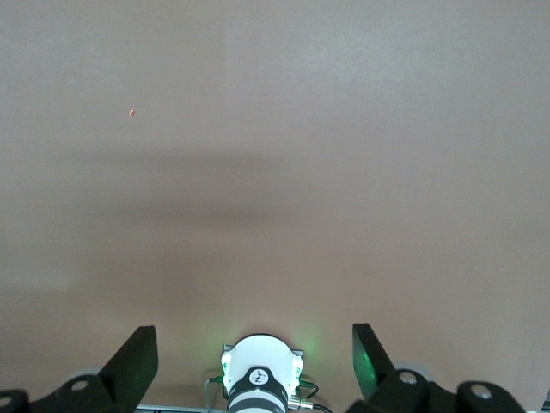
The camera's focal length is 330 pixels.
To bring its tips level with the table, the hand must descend 50 cm.
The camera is 64 cm above the table.
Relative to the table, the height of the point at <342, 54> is 0 cm.
